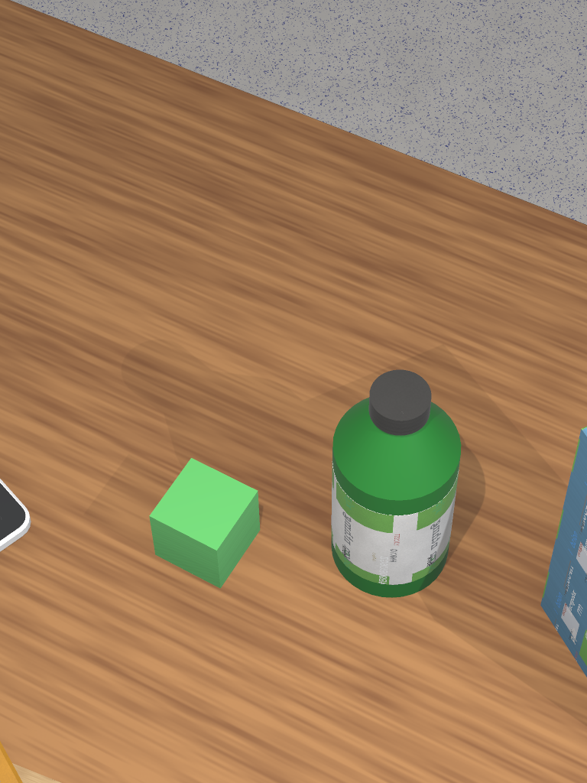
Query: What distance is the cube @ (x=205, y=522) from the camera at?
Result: 0.914 m
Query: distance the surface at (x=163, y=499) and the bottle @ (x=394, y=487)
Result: 0.141 m
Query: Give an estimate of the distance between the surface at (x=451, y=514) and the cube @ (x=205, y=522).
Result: 0.130 m
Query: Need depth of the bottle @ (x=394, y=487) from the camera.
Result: 0.847 m
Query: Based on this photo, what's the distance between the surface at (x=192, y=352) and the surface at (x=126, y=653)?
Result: 0.200 m
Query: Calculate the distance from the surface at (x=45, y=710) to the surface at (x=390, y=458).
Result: 0.229 m
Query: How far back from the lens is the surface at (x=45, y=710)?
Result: 0.899 m
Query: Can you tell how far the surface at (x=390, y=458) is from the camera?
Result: 0.842 m
